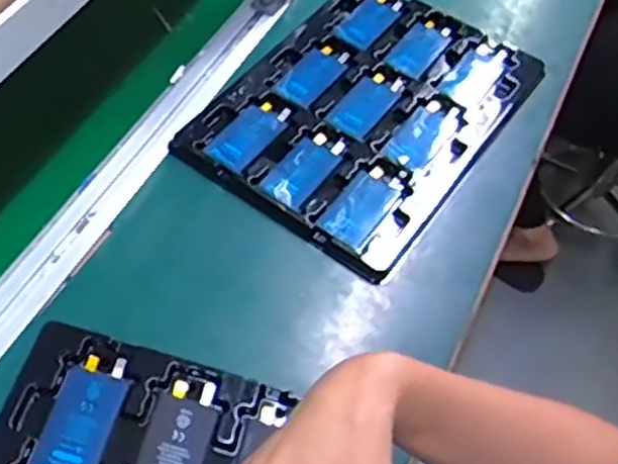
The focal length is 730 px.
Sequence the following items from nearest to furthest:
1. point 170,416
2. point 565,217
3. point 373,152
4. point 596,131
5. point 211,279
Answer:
point 170,416, point 211,279, point 373,152, point 596,131, point 565,217

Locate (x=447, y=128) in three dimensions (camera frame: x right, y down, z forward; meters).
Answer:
(0.129, -0.098, 0.720)

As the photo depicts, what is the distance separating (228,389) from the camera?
48.8cm

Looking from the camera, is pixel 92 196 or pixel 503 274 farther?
pixel 503 274

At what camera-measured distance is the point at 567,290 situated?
1578mm

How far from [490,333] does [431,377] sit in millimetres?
1170

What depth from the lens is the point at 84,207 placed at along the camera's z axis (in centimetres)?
61.0

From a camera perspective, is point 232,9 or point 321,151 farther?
point 232,9

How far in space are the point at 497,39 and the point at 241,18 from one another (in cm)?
27.0

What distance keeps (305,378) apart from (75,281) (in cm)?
19.9

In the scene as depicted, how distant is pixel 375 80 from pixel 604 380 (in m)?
1.13

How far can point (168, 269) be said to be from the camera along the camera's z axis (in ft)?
1.96

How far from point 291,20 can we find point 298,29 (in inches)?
0.62

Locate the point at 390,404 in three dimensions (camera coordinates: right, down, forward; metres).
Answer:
(0.040, 0.088, 0.377)

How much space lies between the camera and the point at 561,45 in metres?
0.80

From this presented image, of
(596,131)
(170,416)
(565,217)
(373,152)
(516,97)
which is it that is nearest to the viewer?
(170,416)

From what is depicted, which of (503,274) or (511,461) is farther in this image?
(503,274)

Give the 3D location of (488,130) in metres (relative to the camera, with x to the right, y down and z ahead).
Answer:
(0.165, -0.095, 0.715)

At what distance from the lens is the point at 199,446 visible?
0.47 metres

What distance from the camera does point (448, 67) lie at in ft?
2.54

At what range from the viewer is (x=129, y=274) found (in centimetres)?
58.8

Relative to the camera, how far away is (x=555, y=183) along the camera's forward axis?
1632mm

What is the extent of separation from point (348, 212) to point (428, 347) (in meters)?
0.13
